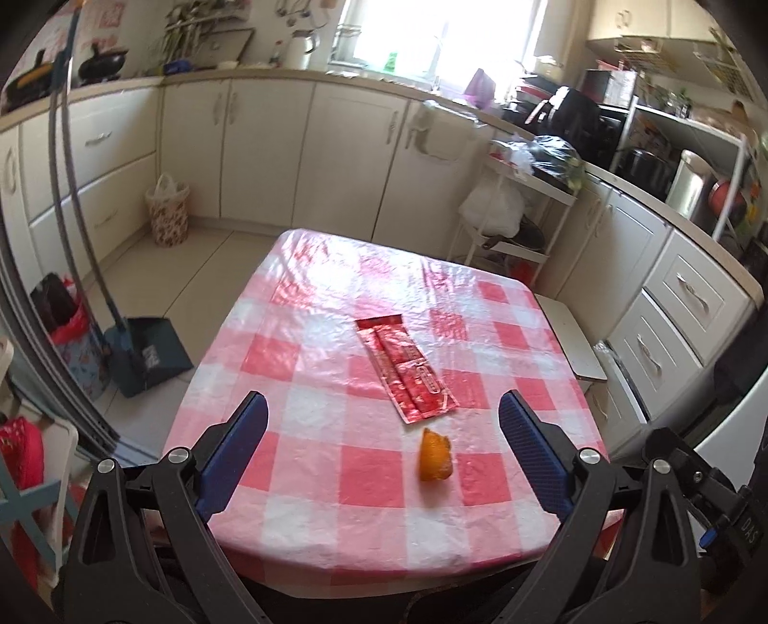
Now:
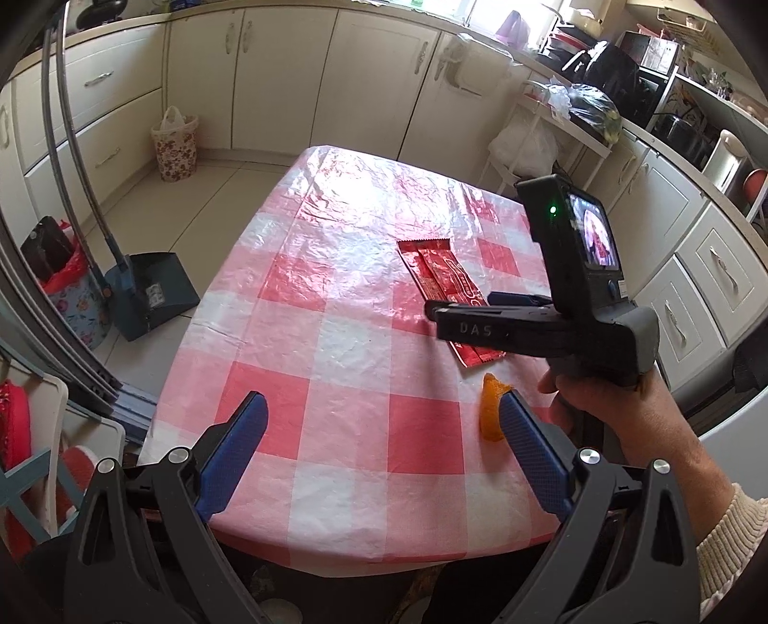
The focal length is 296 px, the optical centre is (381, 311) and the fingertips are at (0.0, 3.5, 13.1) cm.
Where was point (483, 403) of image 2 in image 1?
[422, 452]
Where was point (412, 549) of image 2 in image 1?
[358, 563]
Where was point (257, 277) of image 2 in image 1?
[239, 353]
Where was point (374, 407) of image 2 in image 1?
[329, 454]
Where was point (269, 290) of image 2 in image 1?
[248, 364]
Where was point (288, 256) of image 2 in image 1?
[264, 336]
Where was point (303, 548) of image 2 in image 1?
[271, 557]
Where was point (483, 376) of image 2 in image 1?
[422, 430]
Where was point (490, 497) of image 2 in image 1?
[429, 527]
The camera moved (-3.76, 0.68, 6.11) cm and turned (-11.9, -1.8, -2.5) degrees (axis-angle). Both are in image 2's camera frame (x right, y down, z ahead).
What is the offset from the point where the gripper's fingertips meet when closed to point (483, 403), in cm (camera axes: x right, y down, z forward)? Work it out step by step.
Match in image 1: (422, 452)
Lens distortion: too large to triangulate
Depth ≈ 20.6 cm
Right of the camera ≈ 7.7 cm
Down from the camera ≈ 6.9 cm
From the fingertips = (right, down, depth) - fingertips = (7.7, 6.9, 20.6) - (0.0, 3.5, 13.1) = (7.7, 3.4, 7.5) cm
Between the fingers? no
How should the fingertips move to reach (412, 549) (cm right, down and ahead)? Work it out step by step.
Match in image 1: (358, 563)
Lens distortion: too large to triangulate
Depth ≈ 13.5 cm
Right of the camera ≈ 1.8 cm
Down from the camera ≈ 14.3 cm
From the fingertips = (right, down, depth) - fingertips = (1.8, 14.3, 13.5) - (0.0, 3.5, 13.1) = (1.8, 10.8, 0.4) cm
Between the fingers? no
